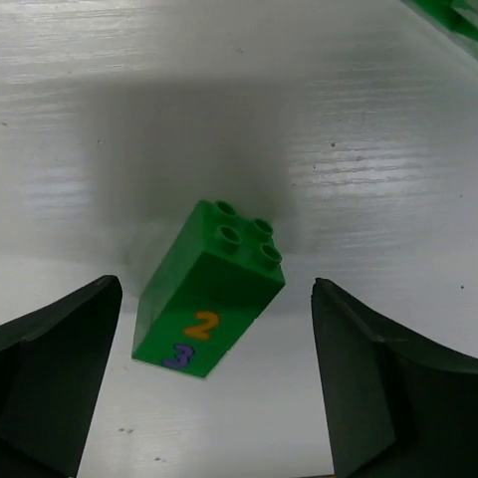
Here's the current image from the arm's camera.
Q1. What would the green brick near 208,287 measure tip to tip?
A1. about 7 cm

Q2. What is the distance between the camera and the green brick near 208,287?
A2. about 13 cm

